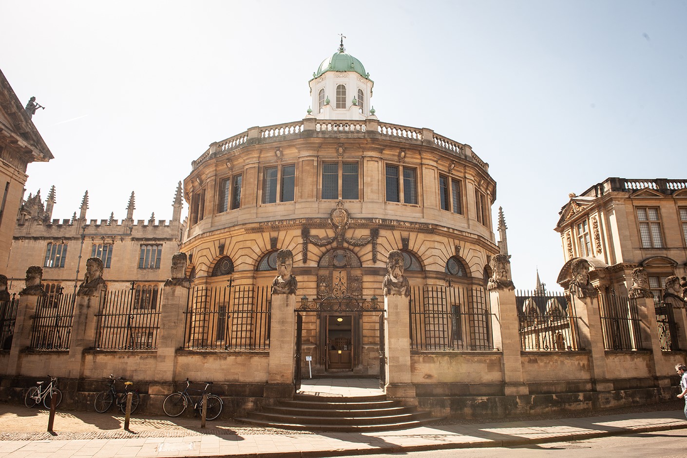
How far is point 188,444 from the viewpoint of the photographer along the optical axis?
34.9 ft

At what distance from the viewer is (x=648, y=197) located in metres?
31.3

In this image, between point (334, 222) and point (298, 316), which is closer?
point (298, 316)

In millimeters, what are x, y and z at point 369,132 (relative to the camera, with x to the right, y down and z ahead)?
(1433, -5418, 25234)

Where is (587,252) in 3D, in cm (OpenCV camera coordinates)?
(1893, 179, 3491)

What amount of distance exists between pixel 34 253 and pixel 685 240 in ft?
192

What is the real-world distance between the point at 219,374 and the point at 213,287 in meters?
12.0

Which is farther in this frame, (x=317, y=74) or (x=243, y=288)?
(x=317, y=74)

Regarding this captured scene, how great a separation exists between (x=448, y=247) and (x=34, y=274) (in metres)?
19.6

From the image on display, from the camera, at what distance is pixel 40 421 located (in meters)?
13.1

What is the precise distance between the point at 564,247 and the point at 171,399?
34937mm

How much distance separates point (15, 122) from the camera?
23.6 metres

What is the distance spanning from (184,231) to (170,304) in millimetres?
36966

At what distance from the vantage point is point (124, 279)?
47.1m

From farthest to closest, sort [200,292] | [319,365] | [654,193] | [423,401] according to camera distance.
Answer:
[654,193], [200,292], [319,365], [423,401]

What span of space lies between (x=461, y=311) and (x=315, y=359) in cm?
881

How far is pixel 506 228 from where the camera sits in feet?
166

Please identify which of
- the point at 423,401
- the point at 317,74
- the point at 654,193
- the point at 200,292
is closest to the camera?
the point at 423,401

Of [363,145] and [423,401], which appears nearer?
[423,401]

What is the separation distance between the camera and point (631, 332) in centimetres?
1830

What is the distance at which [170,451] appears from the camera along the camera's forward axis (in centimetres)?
998

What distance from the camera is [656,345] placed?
17.5m

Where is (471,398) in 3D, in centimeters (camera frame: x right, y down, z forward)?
(403, 533, 1414)
